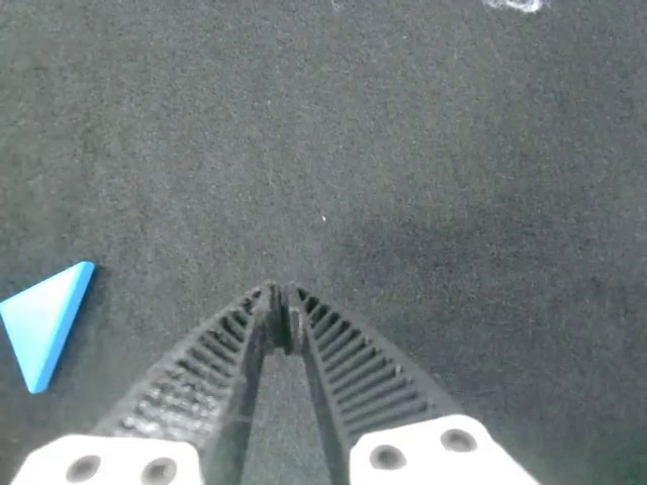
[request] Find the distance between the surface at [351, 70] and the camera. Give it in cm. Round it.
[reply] Somewhere near 17cm.
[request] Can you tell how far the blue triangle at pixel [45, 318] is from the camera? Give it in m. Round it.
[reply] Estimated at 0.16m.
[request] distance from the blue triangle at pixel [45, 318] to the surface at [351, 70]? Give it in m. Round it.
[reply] approx 0.14m
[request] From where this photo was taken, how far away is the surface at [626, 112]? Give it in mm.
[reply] It's about 164mm away.
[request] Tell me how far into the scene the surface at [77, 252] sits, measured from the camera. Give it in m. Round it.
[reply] It's roughly 0.17m from the lens.
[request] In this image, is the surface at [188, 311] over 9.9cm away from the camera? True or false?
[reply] True.
